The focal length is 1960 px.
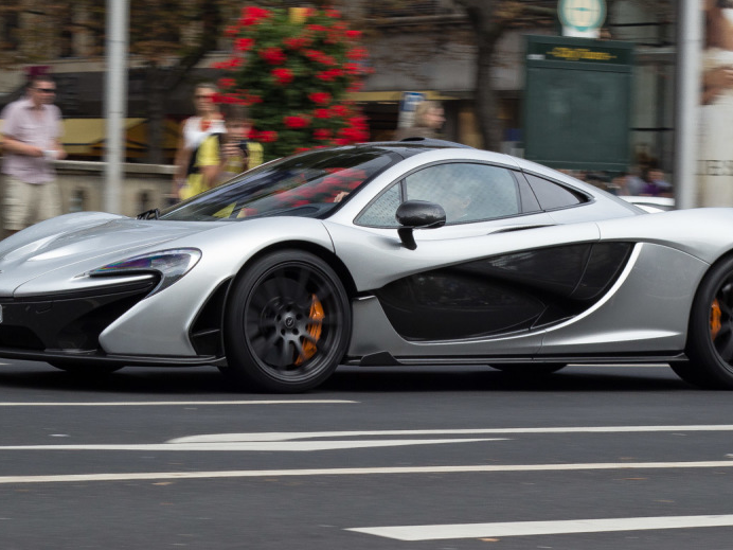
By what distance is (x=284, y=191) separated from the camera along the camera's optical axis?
9842 millimetres

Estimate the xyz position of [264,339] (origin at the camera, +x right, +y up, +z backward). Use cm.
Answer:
(-47, -30, -908)

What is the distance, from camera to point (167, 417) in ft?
26.8

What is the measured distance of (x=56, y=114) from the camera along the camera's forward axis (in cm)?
1606

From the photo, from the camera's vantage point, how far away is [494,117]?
112ft

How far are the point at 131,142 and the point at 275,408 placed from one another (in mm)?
38309

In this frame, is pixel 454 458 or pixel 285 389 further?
pixel 285 389

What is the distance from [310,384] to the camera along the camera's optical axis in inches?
361

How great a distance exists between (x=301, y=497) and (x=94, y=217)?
4139 millimetres

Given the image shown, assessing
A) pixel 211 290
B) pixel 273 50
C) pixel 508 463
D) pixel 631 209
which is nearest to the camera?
pixel 508 463

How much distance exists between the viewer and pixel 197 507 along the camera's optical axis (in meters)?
5.89

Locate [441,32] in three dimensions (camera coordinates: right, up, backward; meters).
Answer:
(1.48, 4.80, -38.85)

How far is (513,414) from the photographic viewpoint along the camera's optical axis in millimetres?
8898

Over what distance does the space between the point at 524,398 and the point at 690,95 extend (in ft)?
27.1

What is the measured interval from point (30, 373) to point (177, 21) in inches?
736

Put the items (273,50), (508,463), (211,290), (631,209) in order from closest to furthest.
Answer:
(508,463), (211,290), (631,209), (273,50)

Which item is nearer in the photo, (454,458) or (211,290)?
(454,458)

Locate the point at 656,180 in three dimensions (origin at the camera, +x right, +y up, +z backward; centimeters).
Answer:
(385, 125, -2611)

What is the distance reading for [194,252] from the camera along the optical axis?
8.86m

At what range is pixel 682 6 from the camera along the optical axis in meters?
17.5

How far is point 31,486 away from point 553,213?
4596mm

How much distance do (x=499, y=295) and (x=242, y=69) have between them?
7.08m

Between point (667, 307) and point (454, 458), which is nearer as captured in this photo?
point (454, 458)
